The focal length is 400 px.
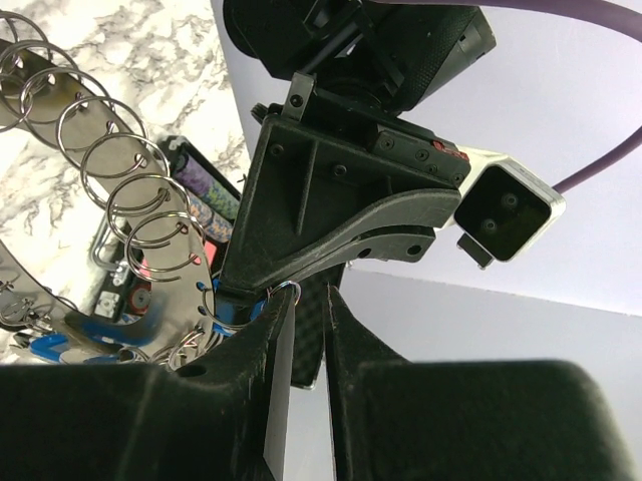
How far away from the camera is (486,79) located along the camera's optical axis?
584mm

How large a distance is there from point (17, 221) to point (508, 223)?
434 mm

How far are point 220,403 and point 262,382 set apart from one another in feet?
0.100

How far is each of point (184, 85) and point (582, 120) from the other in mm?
593

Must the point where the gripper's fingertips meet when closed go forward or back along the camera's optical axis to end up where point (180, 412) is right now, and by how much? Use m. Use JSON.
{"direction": "back", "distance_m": 0.106}

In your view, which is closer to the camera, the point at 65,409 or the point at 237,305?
the point at 65,409

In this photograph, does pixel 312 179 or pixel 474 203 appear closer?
pixel 312 179

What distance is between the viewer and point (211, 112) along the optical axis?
644 mm

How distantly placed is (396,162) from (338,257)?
0.053 m

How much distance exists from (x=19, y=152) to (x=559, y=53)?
25.93 inches

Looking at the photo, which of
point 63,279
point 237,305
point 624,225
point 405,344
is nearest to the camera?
point 237,305

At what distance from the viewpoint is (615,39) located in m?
0.506

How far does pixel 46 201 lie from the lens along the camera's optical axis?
0.405m

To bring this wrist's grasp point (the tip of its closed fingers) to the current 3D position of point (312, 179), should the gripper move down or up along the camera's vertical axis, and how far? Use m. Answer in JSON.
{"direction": "up", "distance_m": 0.048}

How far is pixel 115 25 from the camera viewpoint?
1.470 feet

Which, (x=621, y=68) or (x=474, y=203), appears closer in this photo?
(x=474, y=203)

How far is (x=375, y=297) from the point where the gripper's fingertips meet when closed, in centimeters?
78.1

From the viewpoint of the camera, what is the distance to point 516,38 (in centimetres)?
53.7

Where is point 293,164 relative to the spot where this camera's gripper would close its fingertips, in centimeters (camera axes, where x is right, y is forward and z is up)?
(-0.7, 2.7, 5.4)

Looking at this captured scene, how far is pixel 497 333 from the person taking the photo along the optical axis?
2.673 feet

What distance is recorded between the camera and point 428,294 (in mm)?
902

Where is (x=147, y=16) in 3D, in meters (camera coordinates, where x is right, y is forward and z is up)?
(-0.221, 0.490, 0.285)

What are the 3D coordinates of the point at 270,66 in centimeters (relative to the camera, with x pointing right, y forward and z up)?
(-3.3, 24.4, 10.9)

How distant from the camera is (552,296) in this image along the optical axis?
0.845 meters

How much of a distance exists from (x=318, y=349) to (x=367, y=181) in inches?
21.67

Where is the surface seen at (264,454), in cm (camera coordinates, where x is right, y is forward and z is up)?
(-1.2, 7.7, -4.2)

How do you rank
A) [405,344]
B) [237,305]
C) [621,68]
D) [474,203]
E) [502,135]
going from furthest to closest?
1. [405,344]
2. [502,135]
3. [621,68]
4. [474,203]
5. [237,305]
